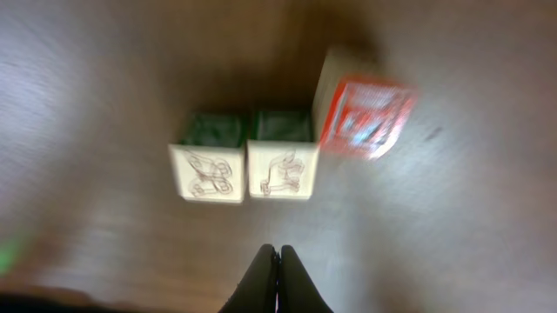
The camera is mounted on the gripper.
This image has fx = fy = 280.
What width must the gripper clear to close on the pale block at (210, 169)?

0.031 m.

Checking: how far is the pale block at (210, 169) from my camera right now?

0.123 m.

